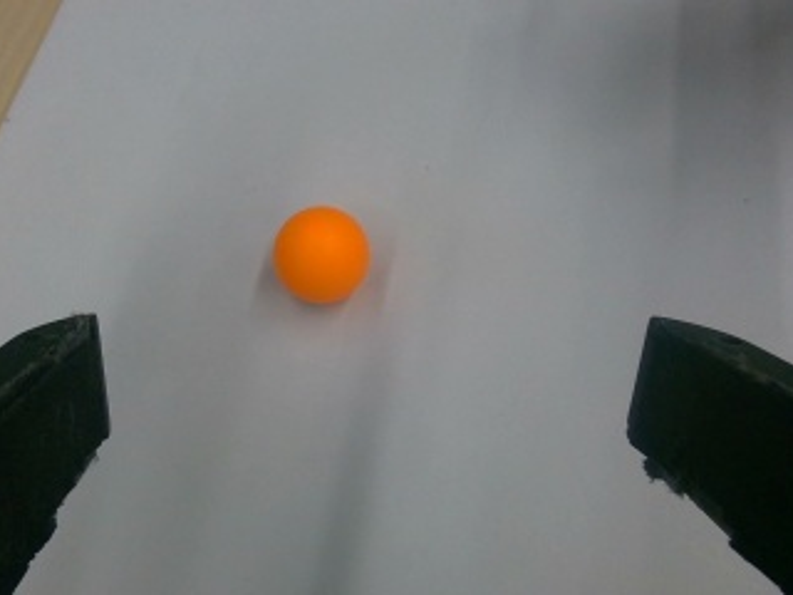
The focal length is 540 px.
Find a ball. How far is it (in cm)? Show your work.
Pixel: (323, 254)
Endpoints: (273, 255), (370, 255)
Span in pixels = 370 - 273 = 97 px
Actual span ~ 3.9 cm
Distance from the camera = focal length * actual span / span in pixels = 540 * 3.9 / 97 = 21.7 cm
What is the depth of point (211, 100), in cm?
30.2
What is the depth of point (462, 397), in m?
0.22
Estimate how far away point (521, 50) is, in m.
0.28
